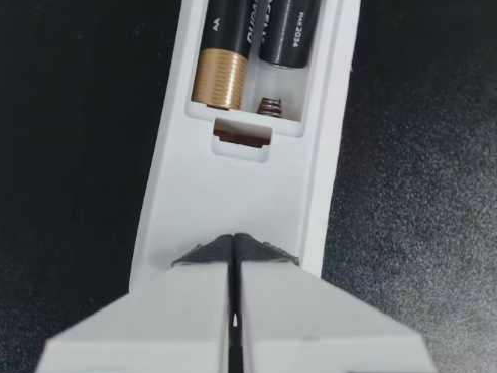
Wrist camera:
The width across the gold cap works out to 13 mm.
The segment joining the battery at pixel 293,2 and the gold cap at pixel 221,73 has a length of 27 mm.
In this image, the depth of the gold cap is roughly 174 mm.
